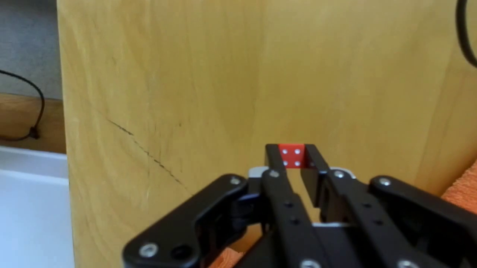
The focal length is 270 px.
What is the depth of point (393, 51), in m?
0.182
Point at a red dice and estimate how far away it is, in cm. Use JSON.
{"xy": [292, 156], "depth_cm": 16.3}
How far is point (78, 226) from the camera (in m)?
0.235
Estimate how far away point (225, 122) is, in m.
0.202
